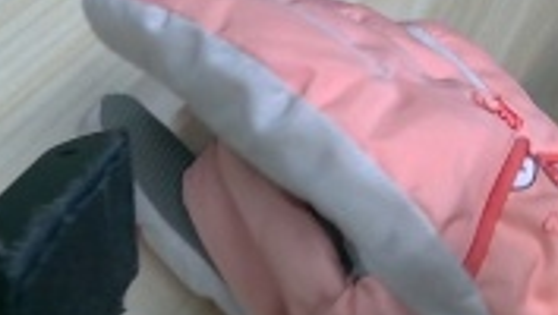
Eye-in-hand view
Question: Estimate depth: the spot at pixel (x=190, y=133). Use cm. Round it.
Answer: Around 23 cm.

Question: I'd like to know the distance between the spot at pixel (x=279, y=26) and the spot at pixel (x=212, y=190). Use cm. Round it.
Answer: Around 5 cm.

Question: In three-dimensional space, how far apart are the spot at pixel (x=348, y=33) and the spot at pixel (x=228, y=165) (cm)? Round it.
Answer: Around 4 cm.

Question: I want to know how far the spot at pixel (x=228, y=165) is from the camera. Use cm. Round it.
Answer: Around 16 cm.

